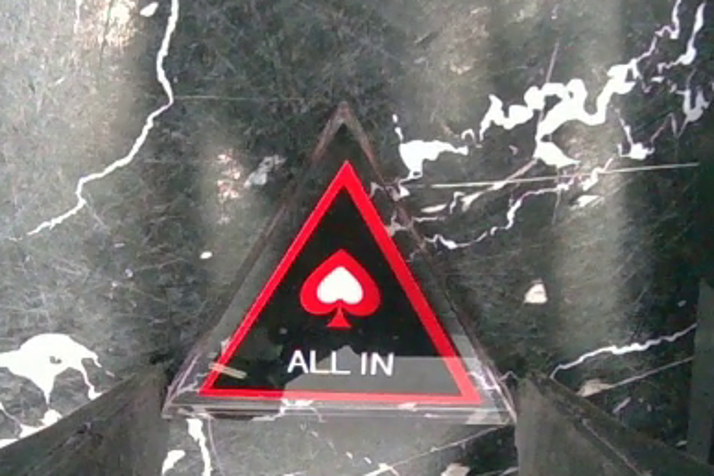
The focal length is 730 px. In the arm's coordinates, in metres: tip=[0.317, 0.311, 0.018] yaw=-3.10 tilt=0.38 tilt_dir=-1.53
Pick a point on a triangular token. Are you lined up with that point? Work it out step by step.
Triangular token: pixel (340, 323)
Spot straight below the gripper: (340, 385)
Offset right in the image ~ 0.000 m
Offset up in the image ~ 0.018 m
Image right, in the arm's axes = (cos(yaw), sin(yaw)) = (cos(-3.10), sin(-3.10)) = (-0.999, -0.042)
Image up, in the arm's axes = (-sin(yaw), cos(yaw)) = (0.042, -0.999)
Move = offset right * image right + offset up * image up = 0.000 * (-0.999, -0.042) + 0.018 * (0.042, -0.999) = (0.001, -0.018) m
Target = tip + move = (0.317, 0.311) + (0.001, -0.018) = (0.318, 0.293) m
Distance to move = sqrt(0.001**2 + (-0.018)**2) = 0.018 m
Lined up (within 0.02 m)? 0.018 < 0.02, so yes
